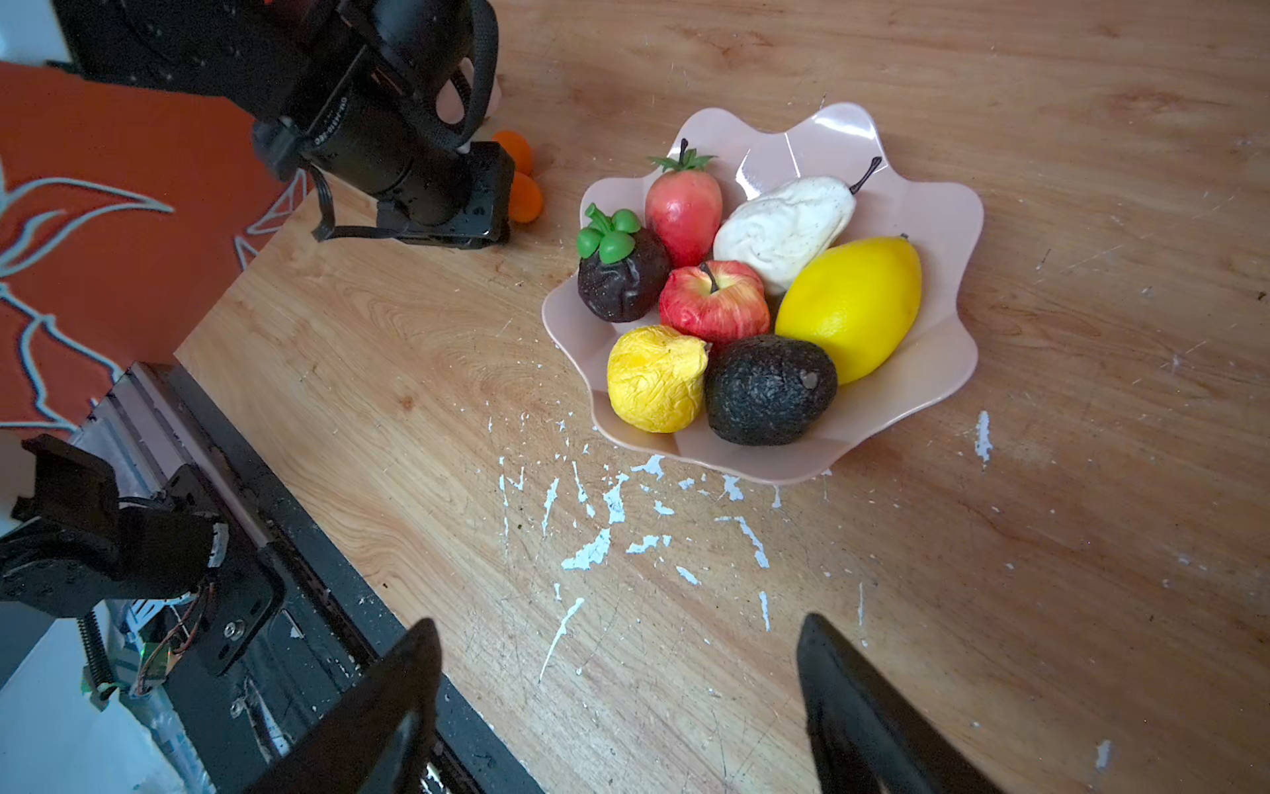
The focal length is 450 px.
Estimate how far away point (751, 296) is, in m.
0.26
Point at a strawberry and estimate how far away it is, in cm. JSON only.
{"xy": [685, 196], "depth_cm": 28.6}
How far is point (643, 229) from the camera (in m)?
0.28
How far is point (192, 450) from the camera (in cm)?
45.7
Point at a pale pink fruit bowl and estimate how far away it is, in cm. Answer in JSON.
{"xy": [831, 144], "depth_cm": 29.6}
